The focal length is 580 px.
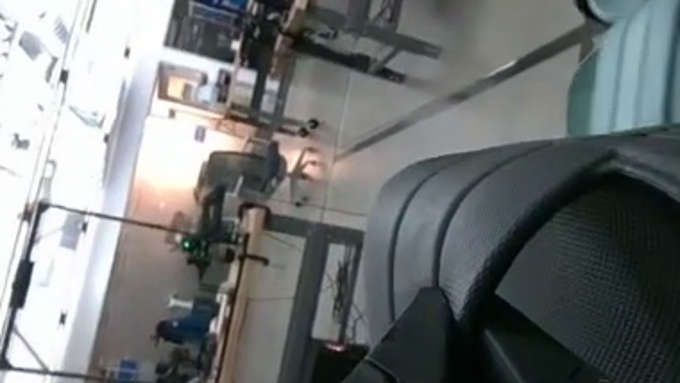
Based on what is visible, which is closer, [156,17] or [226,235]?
[226,235]

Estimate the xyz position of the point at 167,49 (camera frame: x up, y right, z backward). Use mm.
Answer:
(1013, -1216, -4381)

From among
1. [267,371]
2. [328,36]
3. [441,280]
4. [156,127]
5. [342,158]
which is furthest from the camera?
[342,158]

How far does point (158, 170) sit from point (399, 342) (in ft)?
14.509

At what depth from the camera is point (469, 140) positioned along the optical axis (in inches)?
111.72

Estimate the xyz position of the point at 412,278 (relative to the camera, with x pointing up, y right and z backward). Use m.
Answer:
(-0.016, 0.014, -0.108)

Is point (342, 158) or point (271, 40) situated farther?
point (342, 158)

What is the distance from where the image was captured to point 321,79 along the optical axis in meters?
4.430

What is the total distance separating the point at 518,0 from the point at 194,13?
253.6 cm

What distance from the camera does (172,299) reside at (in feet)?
13.544

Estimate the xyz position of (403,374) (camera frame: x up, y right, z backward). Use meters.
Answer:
(-0.022, 0.008, -0.069)

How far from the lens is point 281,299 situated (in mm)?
3371

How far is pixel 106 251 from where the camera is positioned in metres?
4.363

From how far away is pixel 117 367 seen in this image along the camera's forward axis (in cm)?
412.5

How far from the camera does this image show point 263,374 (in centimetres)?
326.8

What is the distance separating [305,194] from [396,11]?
1417 millimetres

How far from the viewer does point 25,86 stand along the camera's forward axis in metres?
4.541

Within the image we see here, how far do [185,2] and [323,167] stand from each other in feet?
4.950

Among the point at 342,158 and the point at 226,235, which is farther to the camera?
the point at 342,158

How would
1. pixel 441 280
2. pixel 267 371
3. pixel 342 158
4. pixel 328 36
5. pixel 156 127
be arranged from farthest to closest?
pixel 342 158 > pixel 156 127 > pixel 328 36 > pixel 267 371 > pixel 441 280

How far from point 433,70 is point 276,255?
4.773 ft

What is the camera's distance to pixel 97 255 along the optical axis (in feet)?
14.360

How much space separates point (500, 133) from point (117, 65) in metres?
3.075
